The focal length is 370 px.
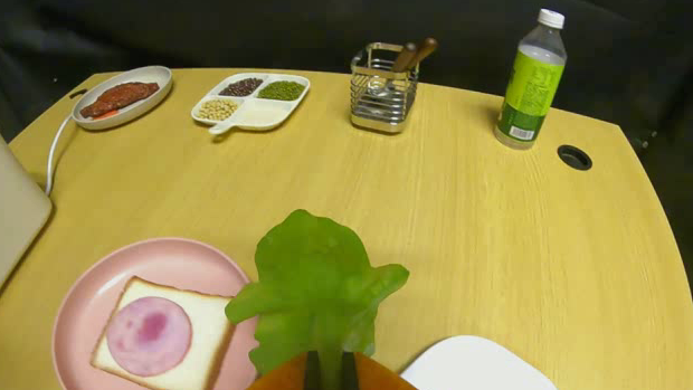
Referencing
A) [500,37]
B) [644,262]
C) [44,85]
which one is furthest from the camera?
[44,85]

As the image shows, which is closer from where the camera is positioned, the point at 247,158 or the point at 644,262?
the point at 644,262

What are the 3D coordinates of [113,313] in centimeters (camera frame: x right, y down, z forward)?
(-20.4, 11.6, 25.8)

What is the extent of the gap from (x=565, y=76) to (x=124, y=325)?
0.788 m

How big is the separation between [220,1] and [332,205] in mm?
510

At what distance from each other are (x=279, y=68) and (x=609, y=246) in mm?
641

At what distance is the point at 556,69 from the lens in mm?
358

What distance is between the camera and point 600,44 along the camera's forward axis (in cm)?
50.0

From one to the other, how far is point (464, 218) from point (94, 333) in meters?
0.388

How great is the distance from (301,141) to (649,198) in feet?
1.651

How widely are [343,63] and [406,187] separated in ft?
1.191

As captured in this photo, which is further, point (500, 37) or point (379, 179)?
point (500, 37)

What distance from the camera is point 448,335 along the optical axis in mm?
272

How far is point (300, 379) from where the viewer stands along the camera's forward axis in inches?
4.50

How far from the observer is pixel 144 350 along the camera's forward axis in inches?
9.30

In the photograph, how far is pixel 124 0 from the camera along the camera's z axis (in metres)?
0.562

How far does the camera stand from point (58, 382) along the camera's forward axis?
216mm

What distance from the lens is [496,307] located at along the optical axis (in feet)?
0.947

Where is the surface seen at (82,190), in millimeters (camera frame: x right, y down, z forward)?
(-367, -13, 416)

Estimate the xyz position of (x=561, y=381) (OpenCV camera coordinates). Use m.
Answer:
(0.183, 0.174, 0.228)

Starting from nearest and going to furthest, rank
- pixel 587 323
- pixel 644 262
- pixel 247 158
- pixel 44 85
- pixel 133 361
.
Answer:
1. pixel 133 361
2. pixel 587 323
3. pixel 644 262
4. pixel 247 158
5. pixel 44 85

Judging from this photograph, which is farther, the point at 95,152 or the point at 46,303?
the point at 95,152

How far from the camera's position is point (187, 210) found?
0.386m
